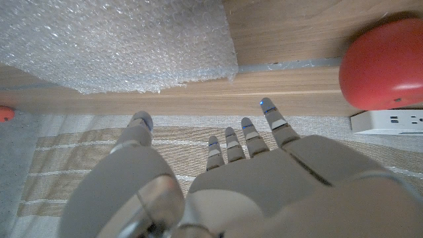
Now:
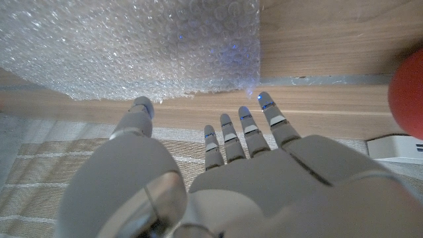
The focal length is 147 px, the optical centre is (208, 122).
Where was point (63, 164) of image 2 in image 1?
[78, 154]
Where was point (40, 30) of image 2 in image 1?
[57, 38]
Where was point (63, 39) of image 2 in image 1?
[75, 45]
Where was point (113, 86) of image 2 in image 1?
[117, 80]
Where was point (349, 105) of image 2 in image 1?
[323, 84]
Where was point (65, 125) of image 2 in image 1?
[75, 119]
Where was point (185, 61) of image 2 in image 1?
[175, 57]
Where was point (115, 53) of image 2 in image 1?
[117, 53]
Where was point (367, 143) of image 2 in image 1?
[350, 118]
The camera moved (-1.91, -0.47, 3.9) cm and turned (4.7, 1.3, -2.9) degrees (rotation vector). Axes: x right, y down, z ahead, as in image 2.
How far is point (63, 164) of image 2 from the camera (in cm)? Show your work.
Same point in image 1: (78, 154)
Lens distortion: small
Corrected for the turn = (78, 154) rotated by (-4.7, -1.3, 2.9) degrees = (67, 161)
Parallax in x = 67 − 63 = 4 px, too small to triangulate
Depth ≈ 57.8 cm
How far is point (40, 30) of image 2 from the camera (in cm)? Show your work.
Same point in image 1: (57, 38)
Lens distortion: small, but non-square pixels can throw off triangulation
Depth ≈ 15.2 cm
